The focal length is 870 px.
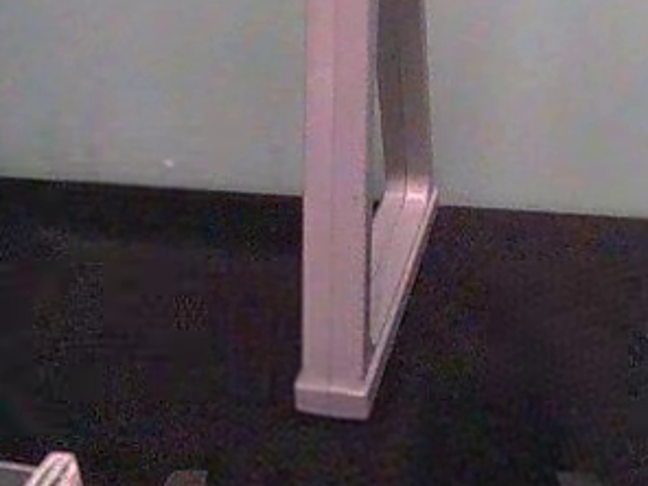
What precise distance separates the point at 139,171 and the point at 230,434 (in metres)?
0.23

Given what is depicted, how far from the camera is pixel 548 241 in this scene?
39.5 centimetres

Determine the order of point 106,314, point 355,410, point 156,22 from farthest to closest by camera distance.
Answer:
point 156,22 > point 106,314 > point 355,410

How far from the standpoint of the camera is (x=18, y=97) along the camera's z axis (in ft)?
1.57

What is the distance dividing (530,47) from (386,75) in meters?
0.07

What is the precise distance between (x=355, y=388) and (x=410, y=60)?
157mm

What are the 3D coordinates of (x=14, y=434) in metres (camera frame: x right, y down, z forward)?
(-0.105, 0.065, 0.295)

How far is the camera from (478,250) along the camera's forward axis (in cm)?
39.2

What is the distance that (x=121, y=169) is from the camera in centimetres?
48.3

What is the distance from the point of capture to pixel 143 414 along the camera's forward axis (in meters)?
0.30

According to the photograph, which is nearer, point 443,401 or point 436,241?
point 443,401

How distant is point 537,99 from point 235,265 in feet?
0.53

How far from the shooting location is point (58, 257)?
40.3 centimetres

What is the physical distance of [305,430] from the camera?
0.29m

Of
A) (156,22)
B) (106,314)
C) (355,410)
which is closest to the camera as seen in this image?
(355,410)

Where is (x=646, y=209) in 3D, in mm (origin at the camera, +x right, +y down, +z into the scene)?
(157, -17, 415)

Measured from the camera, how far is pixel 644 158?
40.5 centimetres

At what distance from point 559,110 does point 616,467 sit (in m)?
0.19

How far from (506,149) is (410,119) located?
0.06m

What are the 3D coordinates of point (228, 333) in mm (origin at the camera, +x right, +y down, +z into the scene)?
(-37, 36, 342)

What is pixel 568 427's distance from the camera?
284 mm

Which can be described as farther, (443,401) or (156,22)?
(156,22)

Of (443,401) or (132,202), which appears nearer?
(443,401)
